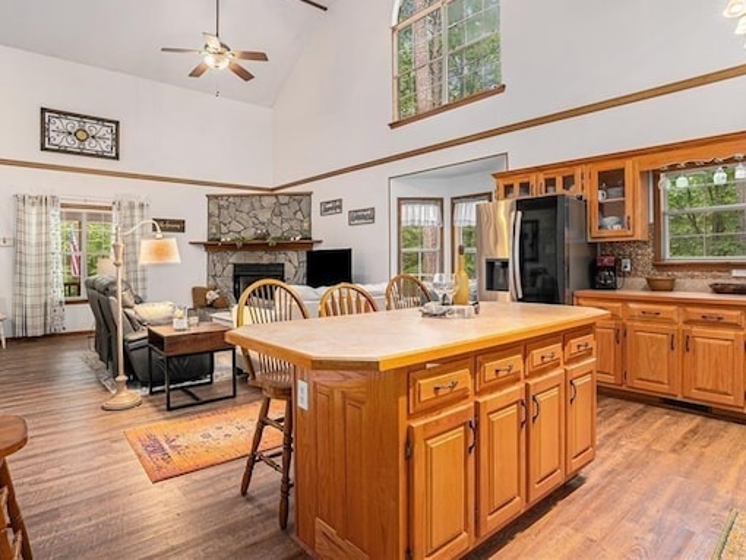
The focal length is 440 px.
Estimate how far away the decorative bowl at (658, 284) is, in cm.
393.6
